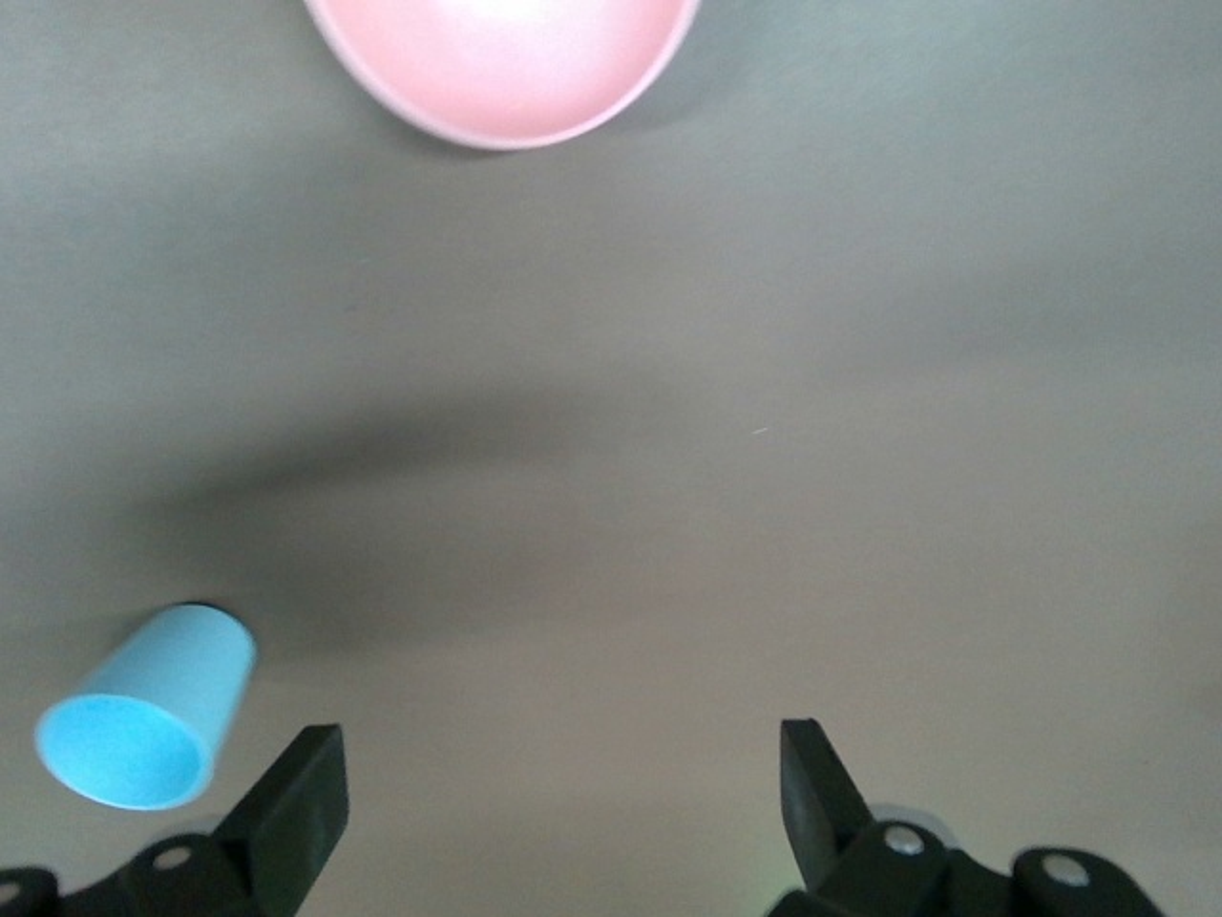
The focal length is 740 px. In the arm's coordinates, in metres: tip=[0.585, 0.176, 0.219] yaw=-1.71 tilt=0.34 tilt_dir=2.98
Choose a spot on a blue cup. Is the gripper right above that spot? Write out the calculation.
Blue cup: at (134, 740)
Spot straight below the gripper: (591, 385)
Gap right in the picture ≈ -0.237 m
Gap up in the picture ≈ -0.168 m
Picture right, in the arm's axes = (cos(yaw), sin(yaw)) = (cos(-1.71), sin(-1.71)) = (-0.139, -0.990)
Picture up, in the arm's axes = (-sin(yaw), cos(yaw)) = (0.990, -0.139)
Move = gap right × picture right + gap up × picture up = -0.237 × (-0.139, -0.990) + (-0.168) × (0.990, -0.139) = (-0.133, 0.258) m
New position = tip + move = (0.585, 0.176) + (-0.133, 0.258) = (0.452, 0.434) m
Length of the move = √((-0.133)² + 0.258²) = 0.290 m
Lined up (within 0.02 m)? 0.290 ≥ 0.02, so no
